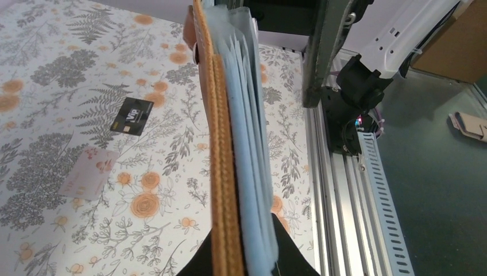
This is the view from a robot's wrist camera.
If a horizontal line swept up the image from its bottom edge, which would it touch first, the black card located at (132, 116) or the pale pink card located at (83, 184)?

The pale pink card.

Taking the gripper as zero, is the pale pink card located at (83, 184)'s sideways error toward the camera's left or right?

Left.

